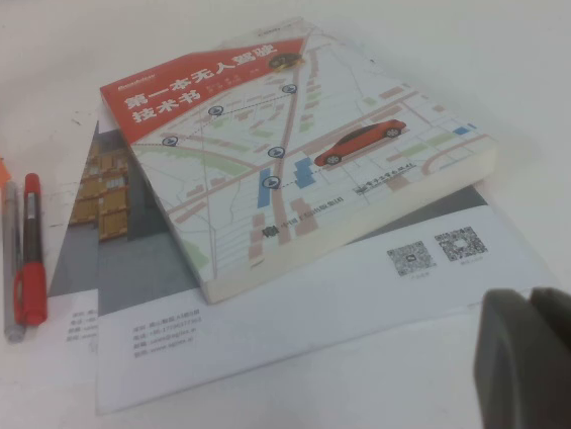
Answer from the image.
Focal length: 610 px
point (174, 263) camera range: 33 cm
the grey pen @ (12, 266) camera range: 35 cm
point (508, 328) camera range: 10 cm
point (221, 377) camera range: 27 cm
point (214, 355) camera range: 28 cm
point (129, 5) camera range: 65 cm
